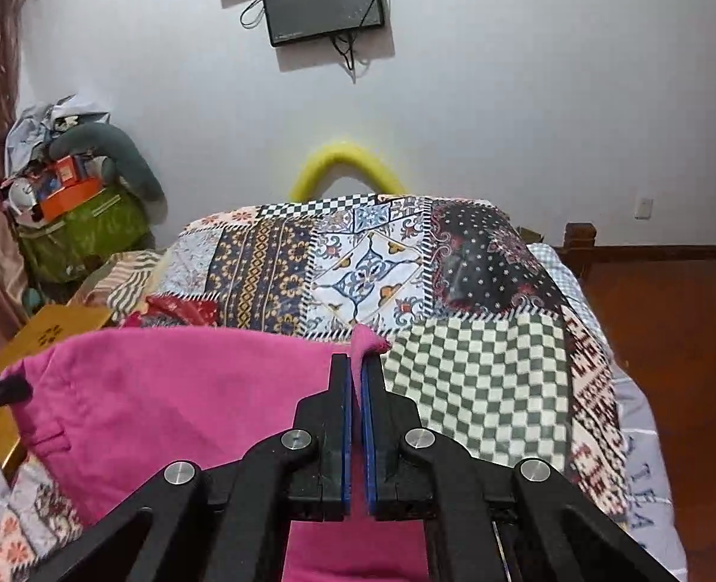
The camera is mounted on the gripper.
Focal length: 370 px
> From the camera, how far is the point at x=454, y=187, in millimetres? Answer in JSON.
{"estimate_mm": 1328}
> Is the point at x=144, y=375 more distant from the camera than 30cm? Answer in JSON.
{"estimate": false}
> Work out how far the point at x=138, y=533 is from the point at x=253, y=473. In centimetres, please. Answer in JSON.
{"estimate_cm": 2.8}
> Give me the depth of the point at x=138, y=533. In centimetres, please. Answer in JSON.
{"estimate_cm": 5.1}
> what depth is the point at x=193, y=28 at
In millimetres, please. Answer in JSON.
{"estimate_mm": 1064}
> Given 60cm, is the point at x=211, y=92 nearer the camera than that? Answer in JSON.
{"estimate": false}
